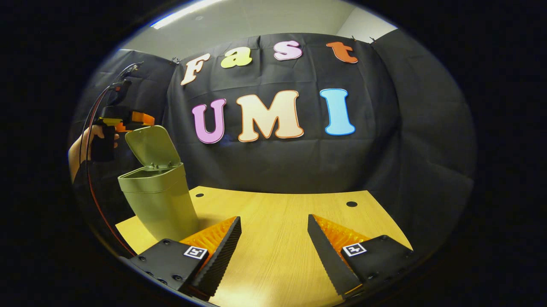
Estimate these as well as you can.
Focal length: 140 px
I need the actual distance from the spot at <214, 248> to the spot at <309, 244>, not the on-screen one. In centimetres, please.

About 32.9 centimetres.

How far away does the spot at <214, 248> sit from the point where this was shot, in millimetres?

78 millimetres.

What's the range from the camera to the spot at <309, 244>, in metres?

0.318 metres from the camera.

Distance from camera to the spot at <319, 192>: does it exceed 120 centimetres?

No

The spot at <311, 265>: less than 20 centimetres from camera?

No

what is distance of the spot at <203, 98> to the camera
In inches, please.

Somewhere near 29.5 inches.

